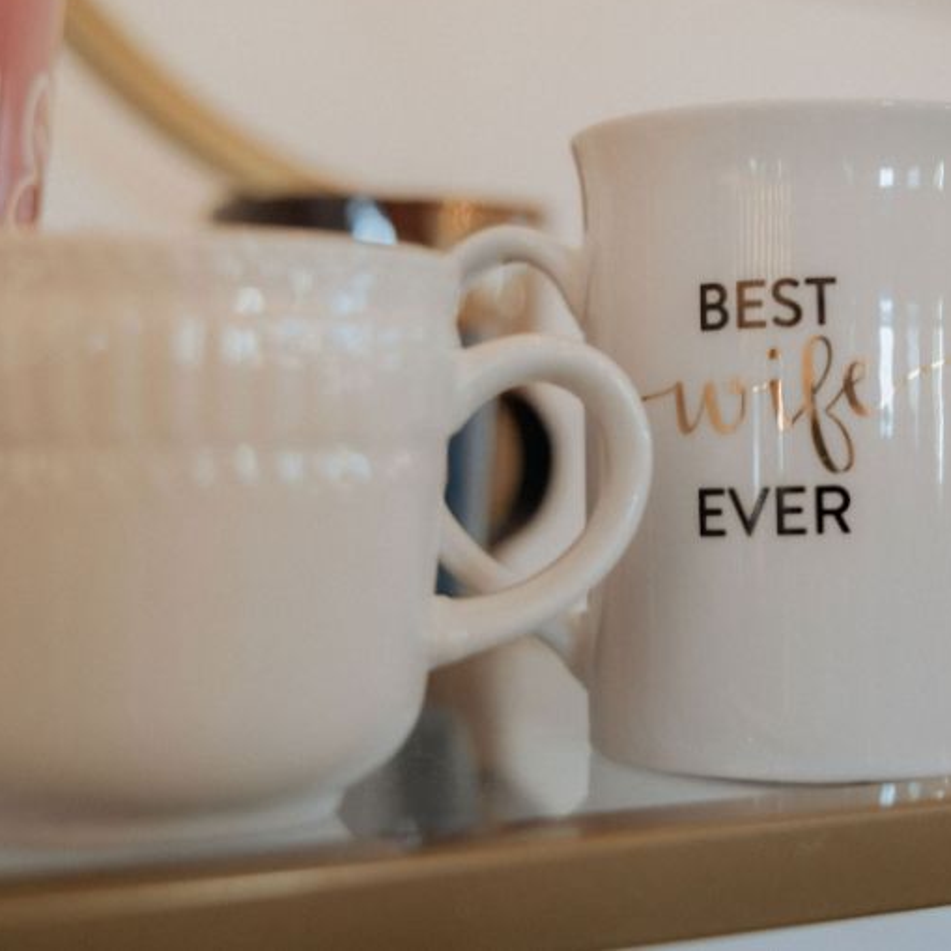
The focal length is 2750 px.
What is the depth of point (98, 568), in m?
0.37
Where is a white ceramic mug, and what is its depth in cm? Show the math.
Location: (828, 438)
Endpoints: (811, 107), (851, 780)
Apparent size = √((851 − 811)² + (780 − 107)²) = 674 px
Real size ≈ 10.9 cm
Depth = focal length × real size ÷ apparent size = 2750 × 10.9 ÷ 674 = 44.5 cm
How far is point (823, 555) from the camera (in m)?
0.44
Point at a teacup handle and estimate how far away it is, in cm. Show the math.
Location: (600, 525)
Endpoints: (499, 641), (589, 346)
Apparent size = √((589 − 499)² + (641 − 346)²) = 308 px
Real size ≈ 4.7 cm
Depth = focal length × real size ÷ apparent size = 2750 × 4.7 ÷ 308 = 42.0 cm
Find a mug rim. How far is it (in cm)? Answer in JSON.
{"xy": [819, 114], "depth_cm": 44.1}
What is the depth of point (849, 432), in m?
0.44
